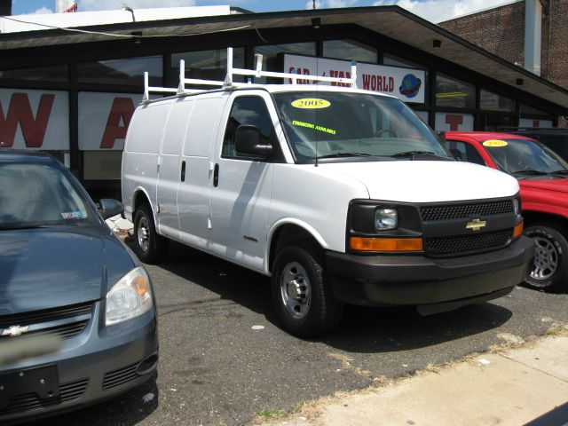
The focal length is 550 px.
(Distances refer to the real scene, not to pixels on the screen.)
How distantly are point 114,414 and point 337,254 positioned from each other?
6.18 ft

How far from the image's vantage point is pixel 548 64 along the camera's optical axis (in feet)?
88.8

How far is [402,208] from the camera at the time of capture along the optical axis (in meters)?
4.07

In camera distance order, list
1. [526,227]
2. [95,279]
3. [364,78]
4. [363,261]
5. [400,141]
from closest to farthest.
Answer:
[95,279], [363,261], [400,141], [526,227], [364,78]

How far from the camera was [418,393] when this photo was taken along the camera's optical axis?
12.3 ft

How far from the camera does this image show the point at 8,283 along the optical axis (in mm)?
2971

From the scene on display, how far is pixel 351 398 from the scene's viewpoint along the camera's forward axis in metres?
3.66

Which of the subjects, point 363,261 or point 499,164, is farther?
point 499,164

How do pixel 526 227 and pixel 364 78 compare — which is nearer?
pixel 526 227

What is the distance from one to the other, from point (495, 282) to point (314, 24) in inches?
359

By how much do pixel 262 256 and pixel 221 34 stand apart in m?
7.55

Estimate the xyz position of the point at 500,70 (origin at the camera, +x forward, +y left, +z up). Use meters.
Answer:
(15.34, -6.02, 3.97)

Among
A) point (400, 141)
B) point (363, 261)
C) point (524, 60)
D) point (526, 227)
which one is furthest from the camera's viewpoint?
point (524, 60)

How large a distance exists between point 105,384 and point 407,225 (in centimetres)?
233

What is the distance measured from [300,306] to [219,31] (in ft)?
25.5

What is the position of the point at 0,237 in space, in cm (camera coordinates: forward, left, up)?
(354, 182, -16)

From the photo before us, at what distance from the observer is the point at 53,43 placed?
8.92 meters

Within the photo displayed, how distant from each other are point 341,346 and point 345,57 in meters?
10.2

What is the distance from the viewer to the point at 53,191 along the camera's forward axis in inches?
169

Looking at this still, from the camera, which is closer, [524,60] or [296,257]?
[296,257]

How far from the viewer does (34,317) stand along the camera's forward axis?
9.37 feet

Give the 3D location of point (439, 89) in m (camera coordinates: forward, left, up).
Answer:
(15.61, -4.41, 3.51)

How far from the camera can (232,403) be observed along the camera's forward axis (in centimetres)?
357
